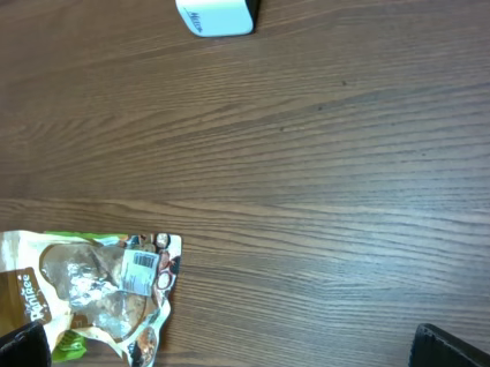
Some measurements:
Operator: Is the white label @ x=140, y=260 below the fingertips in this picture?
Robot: no
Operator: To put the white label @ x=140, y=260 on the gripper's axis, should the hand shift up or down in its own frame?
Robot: down
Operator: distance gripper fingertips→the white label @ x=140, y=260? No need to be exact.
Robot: 36 cm
